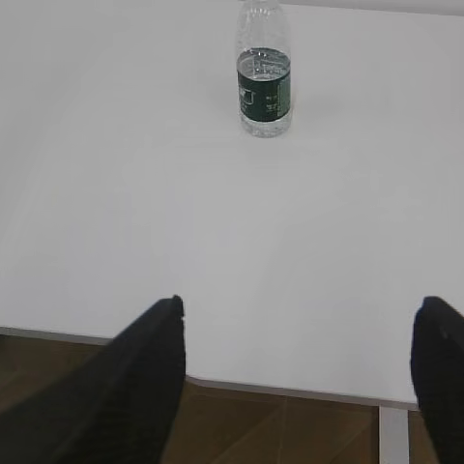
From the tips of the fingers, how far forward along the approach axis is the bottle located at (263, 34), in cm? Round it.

40

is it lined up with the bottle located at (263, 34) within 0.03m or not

no

